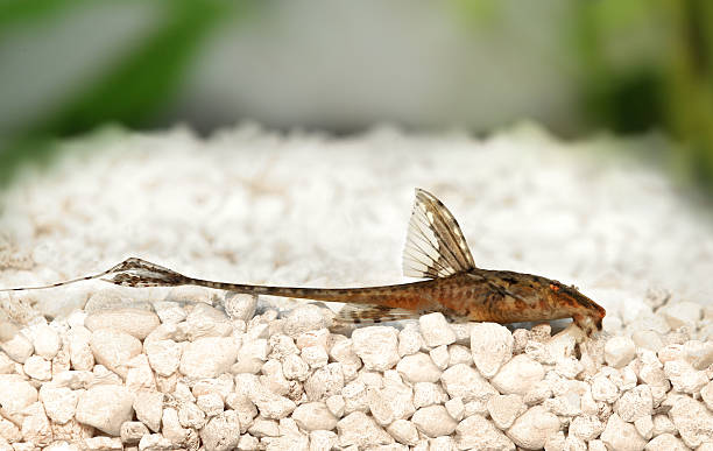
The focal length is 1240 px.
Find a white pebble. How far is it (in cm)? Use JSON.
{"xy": [124, 321], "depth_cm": 28.2}
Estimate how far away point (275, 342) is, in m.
0.28
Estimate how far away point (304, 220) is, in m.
0.39
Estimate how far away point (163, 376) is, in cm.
27.8
